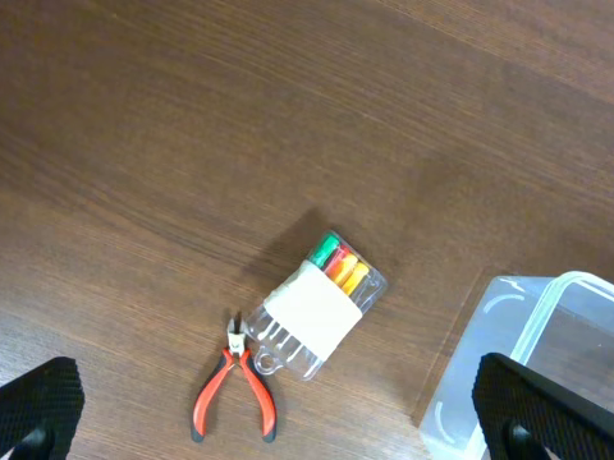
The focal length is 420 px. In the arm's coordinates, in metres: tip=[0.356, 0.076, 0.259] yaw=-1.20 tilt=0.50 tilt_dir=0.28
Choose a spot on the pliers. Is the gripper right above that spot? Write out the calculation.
Pliers: at (236, 352)
Spot straight below the gripper: (264, 283)
Offset right in the picture ≈ -0.024 m
Offset up in the picture ≈ -0.057 m
Picture right, in the arm's axes = (cos(yaw), sin(yaw)) = (cos(-1.20), sin(-1.20)) = (0.362, -0.932)
Picture up, in the arm's axes = (-sin(yaw), cos(yaw)) = (0.932, 0.362)
Move = offset right * picture right + offset up * picture up = -0.024 * (0.362, -0.932) + (-0.057) * (0.932, 0.362) = (-0.062, 0.002) m
New position = tip + move = (0.356, 0.076) + (-0.062, 0.002) = (0.294, 0.078) m
Distance to move = sqrt((-0.062)^2 + 0.002^2) = 0.062 m
Lined up (within 0.02 m)? 0.062 >= 0.02, so no
